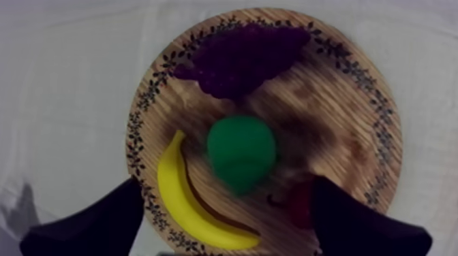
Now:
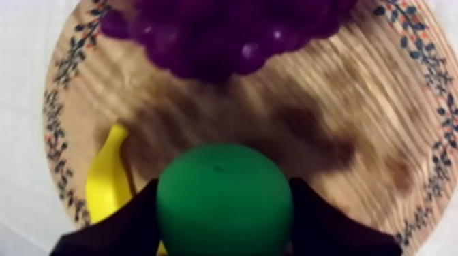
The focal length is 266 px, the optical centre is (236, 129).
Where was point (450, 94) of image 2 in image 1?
[376, 90]
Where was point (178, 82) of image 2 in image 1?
[215, 103]
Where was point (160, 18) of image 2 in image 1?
[206, 66]
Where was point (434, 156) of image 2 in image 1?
[376, 132]
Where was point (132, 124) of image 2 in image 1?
[188, 130]
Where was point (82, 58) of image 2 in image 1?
[157, 92]
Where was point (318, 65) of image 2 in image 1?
[290, 87]
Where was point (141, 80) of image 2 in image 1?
[193, 104]
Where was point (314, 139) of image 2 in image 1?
[294, 130]
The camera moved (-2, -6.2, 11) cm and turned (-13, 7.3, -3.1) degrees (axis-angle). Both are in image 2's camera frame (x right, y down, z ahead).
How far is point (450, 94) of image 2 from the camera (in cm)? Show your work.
Match in image 1: (376, 90)
Lens distortion: too large to triangulate
Depth: about 12.3 cm
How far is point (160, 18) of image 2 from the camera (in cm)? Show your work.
Match in image 1: (206, 66)
Lens distortion: too large to triangulate
Depth: about 9.1 cm
